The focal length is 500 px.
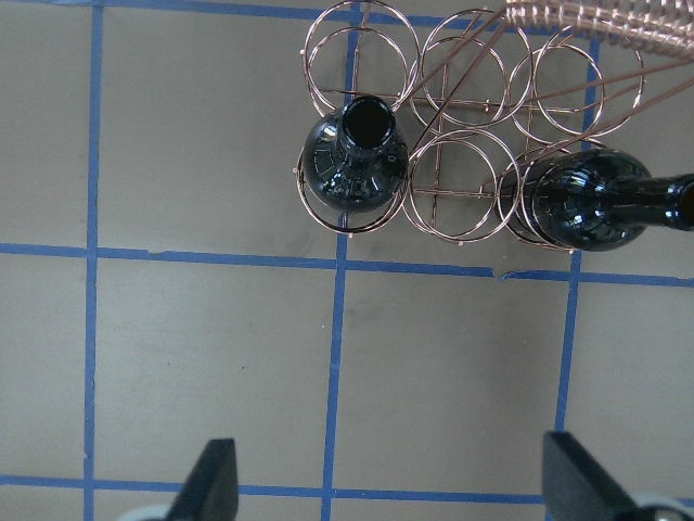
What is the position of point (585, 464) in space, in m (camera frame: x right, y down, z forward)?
(0.058, 0.051, 0.124)

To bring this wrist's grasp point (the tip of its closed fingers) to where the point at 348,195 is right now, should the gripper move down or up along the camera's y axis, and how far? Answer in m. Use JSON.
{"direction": "up", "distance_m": 0.100}

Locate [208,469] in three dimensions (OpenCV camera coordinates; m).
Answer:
(-0.036, 0.053, 0.124)

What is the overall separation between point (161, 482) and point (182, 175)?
0.315m

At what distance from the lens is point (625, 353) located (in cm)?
51.8

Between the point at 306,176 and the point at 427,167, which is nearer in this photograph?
the point at 306,176

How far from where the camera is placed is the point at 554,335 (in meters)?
0.514

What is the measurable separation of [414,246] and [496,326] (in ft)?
0.384

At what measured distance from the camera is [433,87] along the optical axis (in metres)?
0.488

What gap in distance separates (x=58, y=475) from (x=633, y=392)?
1.975ft

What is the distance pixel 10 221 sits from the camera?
486mm

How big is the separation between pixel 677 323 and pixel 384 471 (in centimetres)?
34.0

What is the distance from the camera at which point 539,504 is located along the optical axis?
530 millimetres

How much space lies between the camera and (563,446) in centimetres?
13.4

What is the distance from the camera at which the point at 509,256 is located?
0.505 metres

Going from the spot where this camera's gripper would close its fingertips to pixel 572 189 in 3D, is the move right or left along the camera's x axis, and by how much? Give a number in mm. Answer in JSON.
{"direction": "right", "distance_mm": 138}

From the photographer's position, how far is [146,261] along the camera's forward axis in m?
0.494

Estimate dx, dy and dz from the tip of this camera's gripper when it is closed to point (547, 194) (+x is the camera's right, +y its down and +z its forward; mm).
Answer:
(129, -105, 203)

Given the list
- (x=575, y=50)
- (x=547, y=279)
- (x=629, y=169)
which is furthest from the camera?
(x=547, y=279)

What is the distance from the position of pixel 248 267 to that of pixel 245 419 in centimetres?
15.6

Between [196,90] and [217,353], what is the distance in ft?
0.846

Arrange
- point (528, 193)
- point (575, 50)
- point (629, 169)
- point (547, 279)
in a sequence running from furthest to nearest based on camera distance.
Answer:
point (547, 279), point (575, 50), point (528, 193), point (629, 169)

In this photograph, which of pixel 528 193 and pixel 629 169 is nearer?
pixel 629 169

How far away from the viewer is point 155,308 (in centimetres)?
49.8

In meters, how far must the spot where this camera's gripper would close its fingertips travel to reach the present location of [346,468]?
0.394

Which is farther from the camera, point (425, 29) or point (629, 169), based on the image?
point (425, 29)

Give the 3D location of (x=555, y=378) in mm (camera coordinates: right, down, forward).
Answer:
(209, 125, 518)
